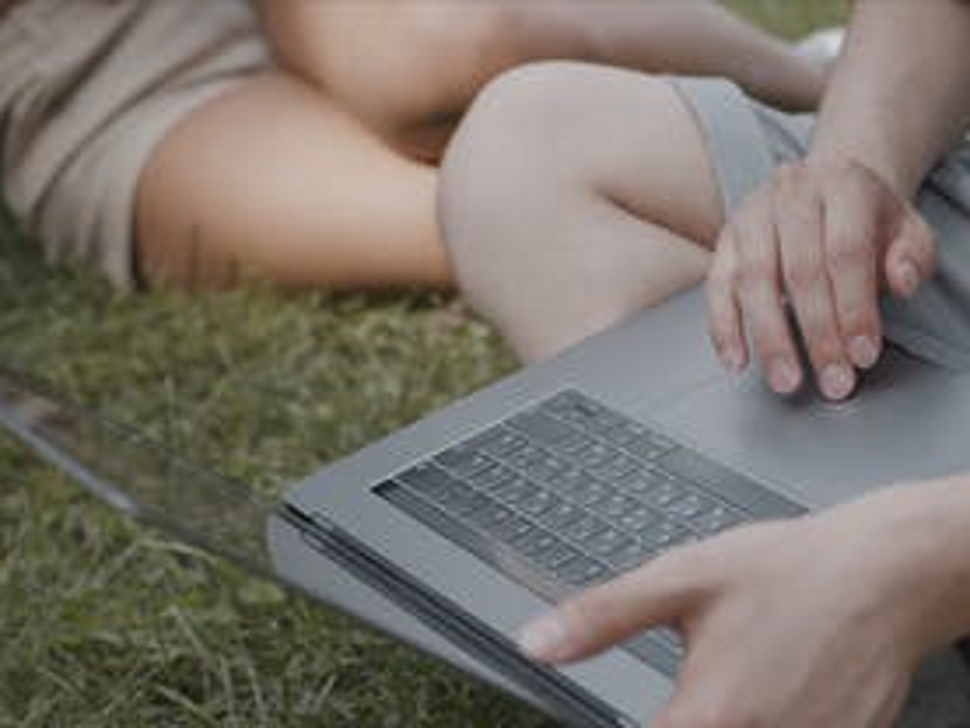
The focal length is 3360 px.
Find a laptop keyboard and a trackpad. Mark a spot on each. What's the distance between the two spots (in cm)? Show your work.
Laptop keyboard: at (579, 498), depth ≈ 123.6 cm
Trackpad: at (863, 428), depth ≈ 126.1 cm
Gap across the image ≈ 10.8 cm
Depth gap = 126.1 − 123.6 = 2.5 cm
Straight-line distance = √(gap across the image² + depth gap²) = √(10.8² + 2.5²) = 11.1 cm
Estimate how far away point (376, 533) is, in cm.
122.6
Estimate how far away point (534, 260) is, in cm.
145.8
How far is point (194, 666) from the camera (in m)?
1.437
